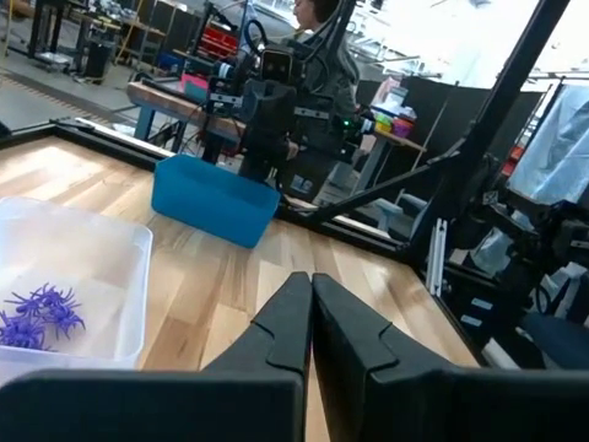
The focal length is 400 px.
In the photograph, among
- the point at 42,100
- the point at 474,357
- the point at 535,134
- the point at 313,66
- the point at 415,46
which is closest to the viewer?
the point at 474,357

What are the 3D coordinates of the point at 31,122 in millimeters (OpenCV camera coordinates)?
(-2182, -819, 3182)

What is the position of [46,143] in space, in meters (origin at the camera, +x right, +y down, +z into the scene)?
(-0.419, -0.131, 0.648)

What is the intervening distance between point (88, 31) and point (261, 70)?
5446mm

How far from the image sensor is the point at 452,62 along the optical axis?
15.014 feet

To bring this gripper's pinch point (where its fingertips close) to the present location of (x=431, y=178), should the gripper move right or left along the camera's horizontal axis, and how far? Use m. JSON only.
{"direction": "right", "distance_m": 0.249}

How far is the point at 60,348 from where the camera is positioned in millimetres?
287

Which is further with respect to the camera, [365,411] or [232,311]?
[232,311]

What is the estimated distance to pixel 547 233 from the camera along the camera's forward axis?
0.793m

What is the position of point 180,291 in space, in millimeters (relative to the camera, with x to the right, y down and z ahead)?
(-121, 75, 419)

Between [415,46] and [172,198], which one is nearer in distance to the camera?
[172,198]

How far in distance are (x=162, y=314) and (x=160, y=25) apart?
5346 millimetres

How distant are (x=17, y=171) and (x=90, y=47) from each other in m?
5.365

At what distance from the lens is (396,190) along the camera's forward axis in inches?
29.69

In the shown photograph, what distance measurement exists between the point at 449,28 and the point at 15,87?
462.7 centimetres

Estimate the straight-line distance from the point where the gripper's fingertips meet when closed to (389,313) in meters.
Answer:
0.496

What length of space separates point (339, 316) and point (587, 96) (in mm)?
3116

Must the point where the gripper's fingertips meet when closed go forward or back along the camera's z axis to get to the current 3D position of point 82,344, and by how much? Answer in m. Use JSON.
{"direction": "forward", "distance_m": 0.190}

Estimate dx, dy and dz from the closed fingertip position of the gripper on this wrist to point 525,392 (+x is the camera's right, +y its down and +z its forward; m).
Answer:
(0.016, -0.005, -0.073)

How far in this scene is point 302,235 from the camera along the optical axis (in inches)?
28.99

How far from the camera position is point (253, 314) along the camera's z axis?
43.5 centimetres

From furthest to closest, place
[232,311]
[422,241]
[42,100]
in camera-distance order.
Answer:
[42,100] → [422,241] → [232,311]

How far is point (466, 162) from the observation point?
0.743 m

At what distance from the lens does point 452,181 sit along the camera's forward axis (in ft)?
2.476

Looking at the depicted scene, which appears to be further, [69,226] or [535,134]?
[535,134]

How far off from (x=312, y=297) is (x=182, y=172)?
601 mm

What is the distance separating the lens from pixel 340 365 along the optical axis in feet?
0.246
